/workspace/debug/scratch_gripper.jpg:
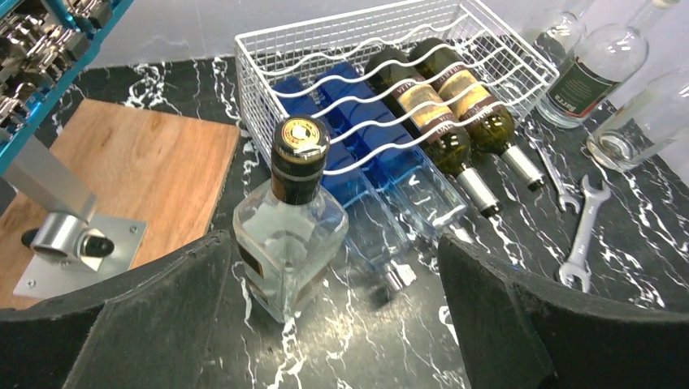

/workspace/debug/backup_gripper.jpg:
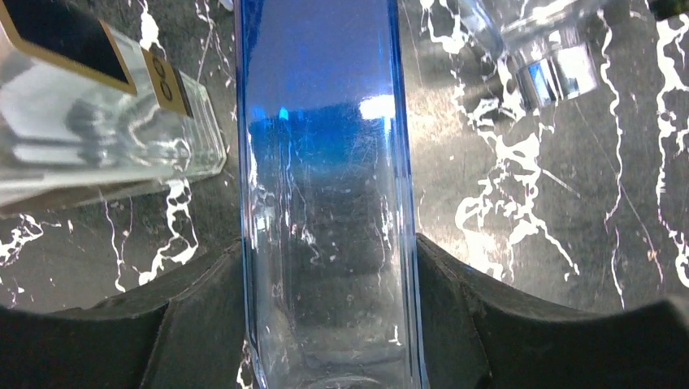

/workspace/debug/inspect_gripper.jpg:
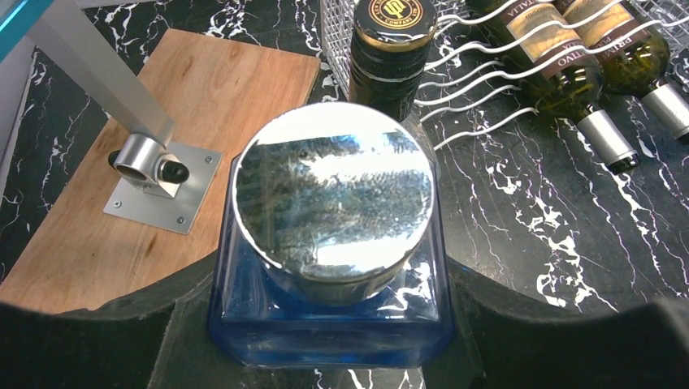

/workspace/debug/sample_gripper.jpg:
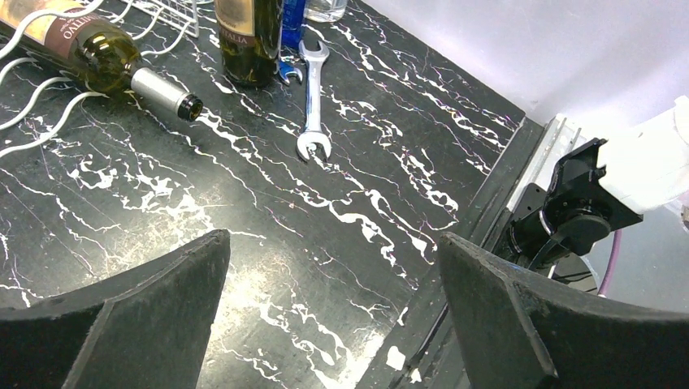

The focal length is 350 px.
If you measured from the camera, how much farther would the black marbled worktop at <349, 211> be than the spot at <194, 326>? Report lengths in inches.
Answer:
by 11.5 inches
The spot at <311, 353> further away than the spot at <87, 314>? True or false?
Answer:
True
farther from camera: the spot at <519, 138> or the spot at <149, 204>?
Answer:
The spot at <519, 138> is deeper.
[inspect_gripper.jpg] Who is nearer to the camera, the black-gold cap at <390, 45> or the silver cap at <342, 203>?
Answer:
I'd say the silver cap.
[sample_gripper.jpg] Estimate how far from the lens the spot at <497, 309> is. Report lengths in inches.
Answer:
Close to 3.8 inches.
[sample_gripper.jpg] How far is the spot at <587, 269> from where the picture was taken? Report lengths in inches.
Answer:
Around 17.7 inches.
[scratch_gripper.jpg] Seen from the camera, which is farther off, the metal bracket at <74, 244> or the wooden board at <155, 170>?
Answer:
the wooden board
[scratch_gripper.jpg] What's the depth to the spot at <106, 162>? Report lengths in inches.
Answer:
17.5 inches.
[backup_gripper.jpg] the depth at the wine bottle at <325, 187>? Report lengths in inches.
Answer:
Estimated at 4.8 inches.
